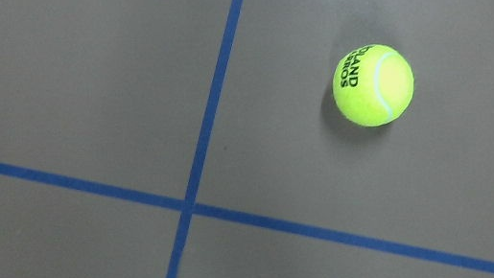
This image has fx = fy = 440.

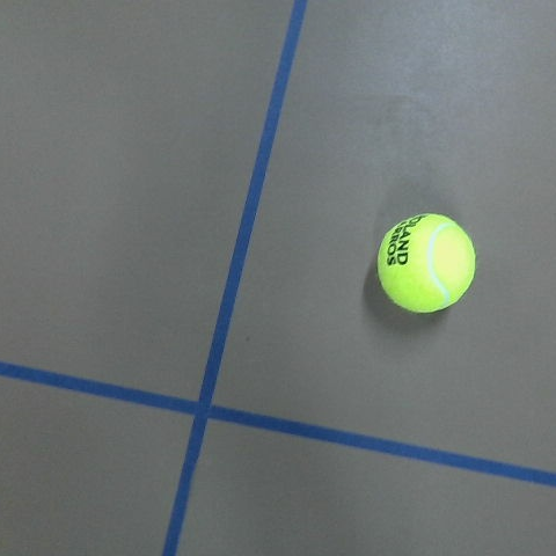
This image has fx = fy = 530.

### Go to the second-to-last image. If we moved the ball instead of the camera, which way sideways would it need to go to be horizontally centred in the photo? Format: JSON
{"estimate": "left"}

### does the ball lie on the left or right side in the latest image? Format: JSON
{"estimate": "right"}

